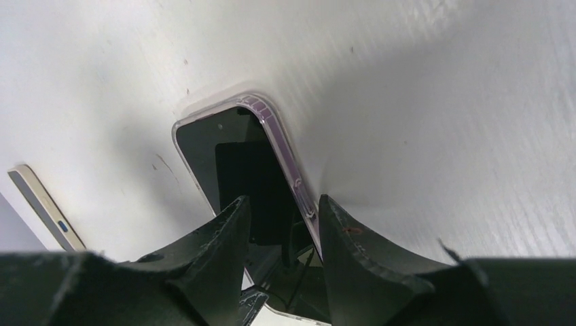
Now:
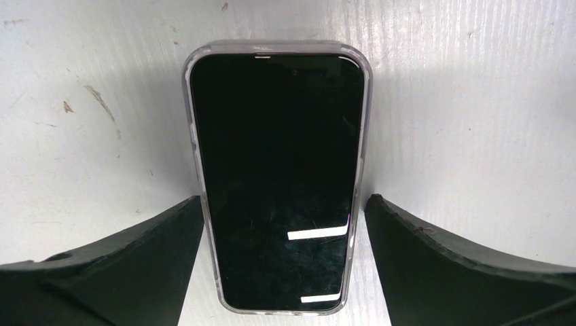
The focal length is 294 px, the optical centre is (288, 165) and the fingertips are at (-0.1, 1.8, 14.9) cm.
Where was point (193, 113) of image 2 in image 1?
[189, 166]
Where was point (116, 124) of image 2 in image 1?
[174, 174]
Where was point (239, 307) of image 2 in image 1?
[276, 309]
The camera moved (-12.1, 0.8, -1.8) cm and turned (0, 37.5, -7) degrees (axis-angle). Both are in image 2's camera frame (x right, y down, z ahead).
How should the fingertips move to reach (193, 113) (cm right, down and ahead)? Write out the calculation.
Match in image 1: (189, 166)
Lens distortion: small
Without the rotation = (189, 166) rotated by (0, -37.5, 7) degrees = (-147, 128)
Disparity in x = -147 - 193 = -340 px
Pixels from centre = -147 - 288 = -435 px
Depth = (focal length * move right - pixels from centre * move ahead) / disparity = (294 * (-12.1) - (-435) * (-1.8)) / (-340) = (-3557.4 - 783) / (-340) = -4340.4 / (-340) = 12.8 cm
Right of the camera = (x - centre x) * depth / focal length = (193 - 288) * 12.8 / 294 = -4.1 cm
Down from the camera = (y - centre y) * depth / focal length = (113 - 165) * 12.8 / 294 = -2.3 cm
Offset = (right, down, depth) - fingertips = (-4.1, -2.3, 12.8) - (-0.1, 1.8, 14.9) = (-4.0, -4.1, -2.1) cm
Between the fingers? no
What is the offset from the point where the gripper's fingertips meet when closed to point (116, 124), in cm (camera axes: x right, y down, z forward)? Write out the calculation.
Match in image 1: (174, 174)
Lens distortion: small
Without the rotation = (174, 174) rotated by (0, -37.5, 7) degrees = (-195, 138)
Disparity in x = -195 - 116 = -311 px
Pixels from centre = -195 - 288 = -483 px
Depth = (focal length * move right - pixels from centre * move ahead) / disparity = (294 * (-12.1) - (-483) * (-1.8)) / (-311) = (-3557.4 - 869.4) / (-311) = -4426.8 / (-311) = 14.2 cm
Right of the camera = (x - centre x) * depth / focal length = (116 - 288) * 14.2 / 294 = -8.3 cm
Down from the camera = (y - centre y) * depth / focal length = (124 - 165) * 14.2 / 294 = -2.0 cm
Offset = (right, down, depth) - fingertips = (-8.3, -2.0, 14.2) - (-0.1, 1.8, 14.9) = (-8.2, -3.8, -0.7) cm
Between the fingers? no
